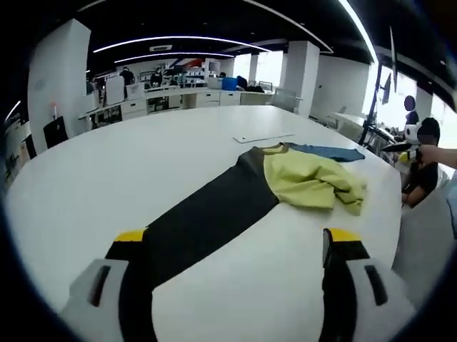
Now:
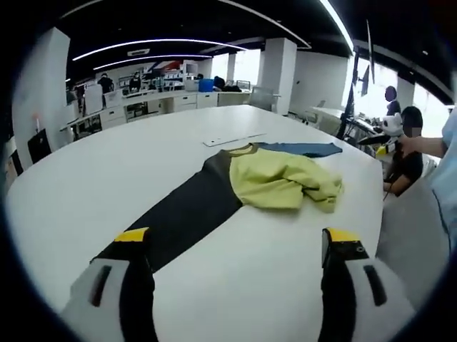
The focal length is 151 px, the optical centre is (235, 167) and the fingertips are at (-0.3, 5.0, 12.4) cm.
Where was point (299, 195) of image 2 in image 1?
[331, 196]
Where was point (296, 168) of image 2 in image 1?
[329, 170]
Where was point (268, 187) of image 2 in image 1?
[302, 186]
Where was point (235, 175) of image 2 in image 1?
[269, 173]
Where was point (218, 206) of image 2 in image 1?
[256, 201]
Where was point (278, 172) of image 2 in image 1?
[312, 173]
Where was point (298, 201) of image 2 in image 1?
[331, 202]
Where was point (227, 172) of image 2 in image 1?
[261, 169]
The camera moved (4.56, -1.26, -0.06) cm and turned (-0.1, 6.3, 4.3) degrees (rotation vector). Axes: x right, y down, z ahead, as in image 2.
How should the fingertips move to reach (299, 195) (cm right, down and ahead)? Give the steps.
Same point in image 1: (331, 196)
Lens distortion: too large to triangulate
Depth by eye ≈ 29.1 cm
Right of the camera ≈ 13.2 cm
Down from the camera ≈ 6.0 cm
From the fingertips = (right, down, depth) − fingertips = (13.2, 6.0, 29.1) − (-0.3, 5.0, 12.4) = (13.5, 1.0, 16.7) cm
Between the fingers? no
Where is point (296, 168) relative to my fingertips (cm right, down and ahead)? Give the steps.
Same point in image 1: (329, 170)
Lens distortion: too large to triangulate
Depth by eye ≈ 34.1 cm
Right of the camera ≈ 14.6 cm
Down from the camera ≈ 0.3 cm
From the fingertips = (right, down, depth) − fingertips = (14.6, 0.3, 34.1) − (-0.3, 5.0, 12.4) = (14.9, -4.7, 21.7) cm
Between the fingers? no
